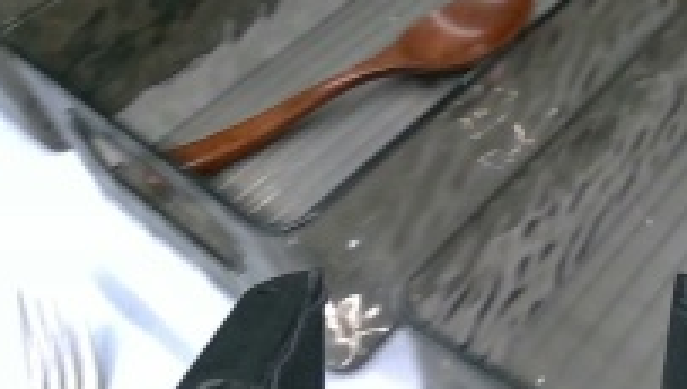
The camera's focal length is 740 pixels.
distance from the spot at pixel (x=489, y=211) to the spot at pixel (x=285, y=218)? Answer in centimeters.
approx 12.3 centimeters
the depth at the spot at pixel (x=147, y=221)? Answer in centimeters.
About 28.6 centimeters.
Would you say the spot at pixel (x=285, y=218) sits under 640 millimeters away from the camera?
yep
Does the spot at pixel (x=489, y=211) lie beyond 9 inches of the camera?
nope
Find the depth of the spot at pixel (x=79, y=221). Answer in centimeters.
Roughly 30.8 centimeters from the viewpoint.
